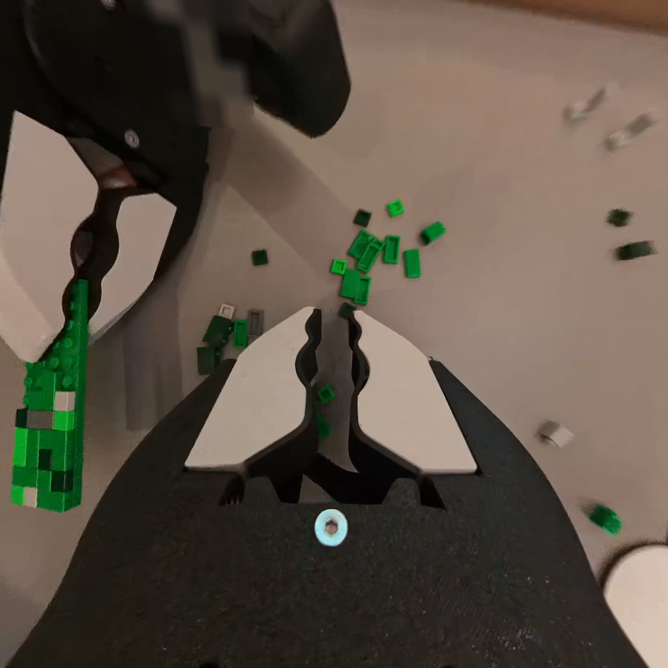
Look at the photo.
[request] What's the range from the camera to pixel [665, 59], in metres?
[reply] That's 0.160 metres.
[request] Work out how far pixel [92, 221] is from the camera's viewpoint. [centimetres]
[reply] Looks like 12.9 centimetres.
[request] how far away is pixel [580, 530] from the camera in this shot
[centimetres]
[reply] The camera is 15.9 centimetres from pixel [580, 530].
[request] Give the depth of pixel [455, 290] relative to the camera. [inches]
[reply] Estimated at 6.4 inches.
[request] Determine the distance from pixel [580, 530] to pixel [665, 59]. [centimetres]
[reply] About 27.3 centimetres apart.
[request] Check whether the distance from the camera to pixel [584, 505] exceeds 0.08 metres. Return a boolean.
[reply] true
